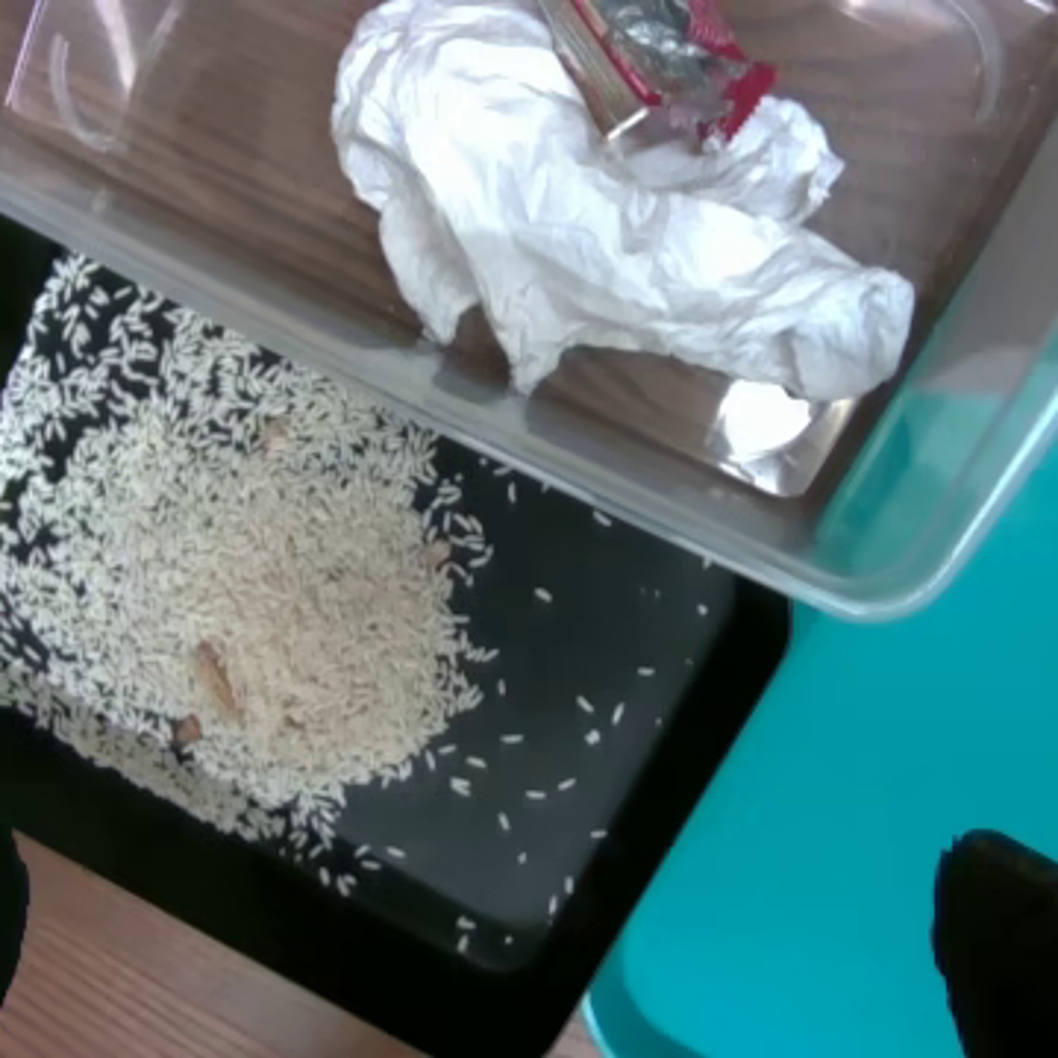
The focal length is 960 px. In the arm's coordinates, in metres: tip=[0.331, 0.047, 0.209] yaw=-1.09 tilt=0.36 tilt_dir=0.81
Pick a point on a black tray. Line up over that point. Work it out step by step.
Black tray: at (486, 1000)
Where the gripper would land: (565, 559)
Gap right in the picture ≈ -0.023 m
Gap up in the picture ≈ -0.150 m
Picture right, in the arm's axes = (cos(yaw), sin(yaw)) = (cos(-1.09), sin(-1.09)) = (0.462, -0.887)
Picture up, in the arm's axes = (-sin(yaw), cos(yaw)) = (0.887, 0.462)
Move = gap right × picture right + gap up × picture up = -0.023 × (0.462, -0.887) + (-0.150) × (0.887, 0.462) = (-0.144, -0.049) m
Target = tip + move = (0.331, 0.047) + (-0.144, -0.049) = (0.187, -0.002) m
Length of the move = √((-0.144)² + (-0.049)²) = 0.152 m
Lined up before the move (within 0.02 m)? 0.152 ≥ 0.02, so no
